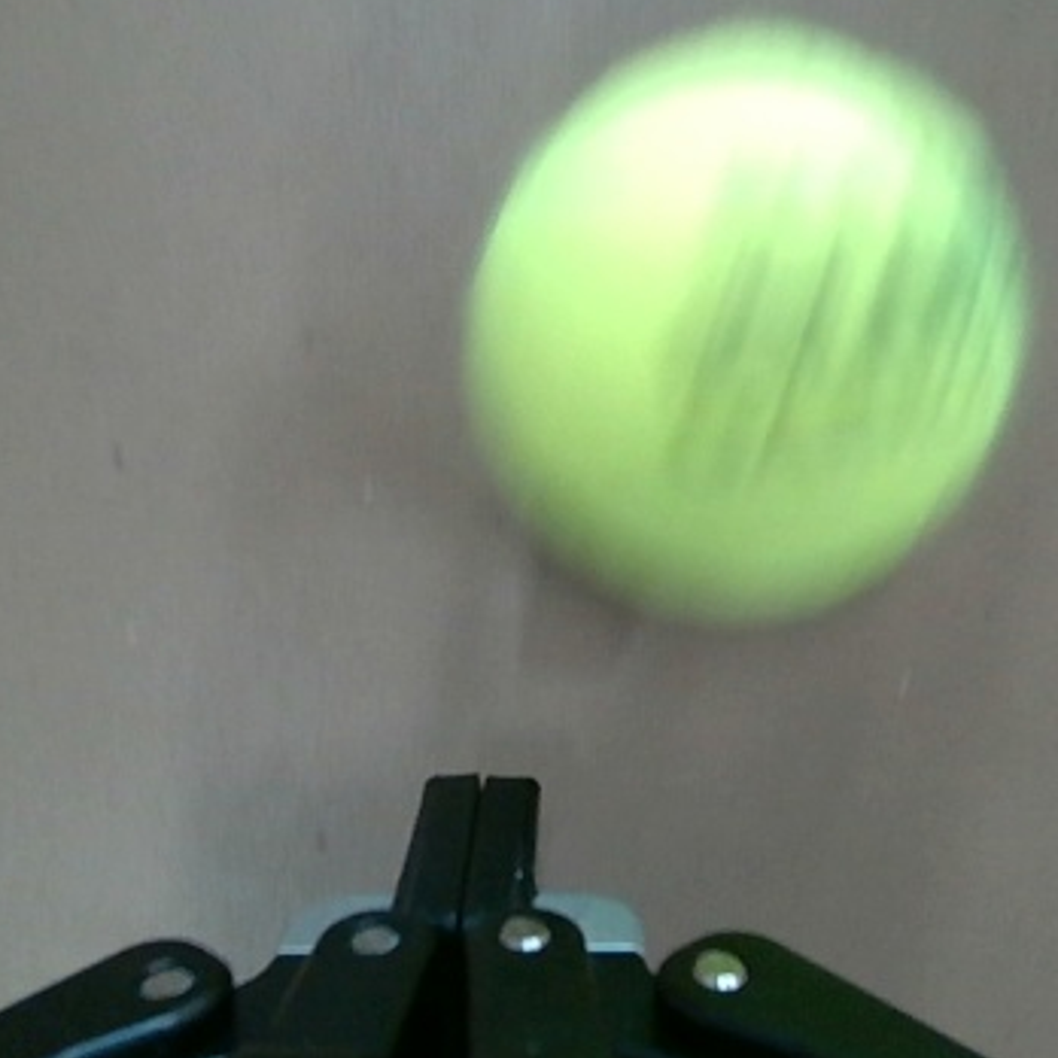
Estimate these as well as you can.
Query: Can the hand, opened 18 cm, get around the tennis ball at <746, 305>? (Y/N)
Result: Y.
Query: How far away does the tennis ball at <746, 305> sit from the point where this was shot?
Result: It's 17.4 cm away.
